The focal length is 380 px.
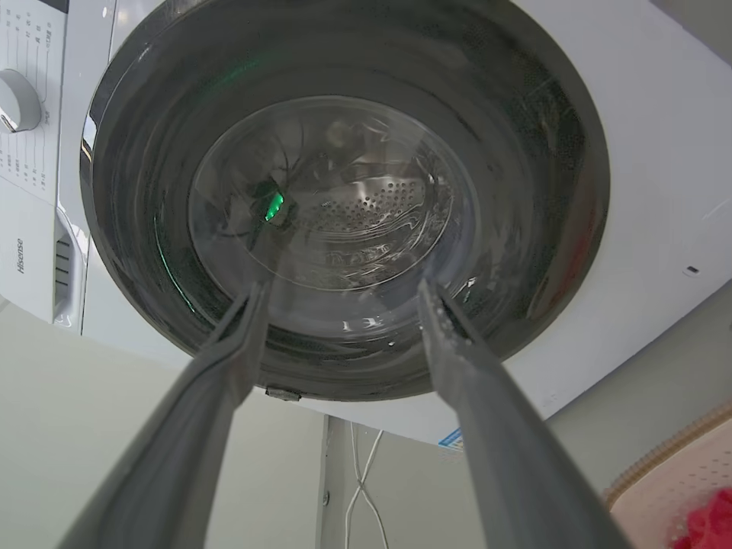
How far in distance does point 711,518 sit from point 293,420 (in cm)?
129.9

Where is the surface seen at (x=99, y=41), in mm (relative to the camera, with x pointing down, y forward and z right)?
(-211, 309, -241)

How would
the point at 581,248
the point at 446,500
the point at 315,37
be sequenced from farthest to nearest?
the point at 446,500 → the point at 581,248 → the point at 315,37

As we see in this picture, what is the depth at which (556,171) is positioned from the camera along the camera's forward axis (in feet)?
1.068

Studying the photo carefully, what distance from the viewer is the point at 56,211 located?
1.292 feet

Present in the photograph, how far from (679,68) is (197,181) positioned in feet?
1.452

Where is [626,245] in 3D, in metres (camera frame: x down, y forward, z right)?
(-0.032, 0.433, 0.289)

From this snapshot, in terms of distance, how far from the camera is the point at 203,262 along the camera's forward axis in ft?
1.370

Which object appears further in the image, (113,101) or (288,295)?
(288,295)

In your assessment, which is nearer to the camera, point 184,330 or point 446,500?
point 184,330

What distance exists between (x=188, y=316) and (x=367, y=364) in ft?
0.764

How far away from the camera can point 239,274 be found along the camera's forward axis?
1.481 feet

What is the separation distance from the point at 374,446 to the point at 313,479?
328mm

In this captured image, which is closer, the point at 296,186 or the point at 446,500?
the point at 296,186

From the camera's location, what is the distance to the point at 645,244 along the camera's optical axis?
434 millimetres

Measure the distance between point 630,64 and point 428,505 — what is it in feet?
3.001

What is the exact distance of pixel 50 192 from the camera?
382mm

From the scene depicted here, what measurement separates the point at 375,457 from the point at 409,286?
903mm

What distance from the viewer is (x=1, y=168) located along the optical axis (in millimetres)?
372

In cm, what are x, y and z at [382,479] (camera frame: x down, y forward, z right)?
(59.8, 109.8, 4.5)

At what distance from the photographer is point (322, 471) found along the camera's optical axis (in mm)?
1386

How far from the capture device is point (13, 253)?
0.423 meters

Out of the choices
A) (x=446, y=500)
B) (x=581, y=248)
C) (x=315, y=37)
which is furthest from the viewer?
(x=446, y=500)
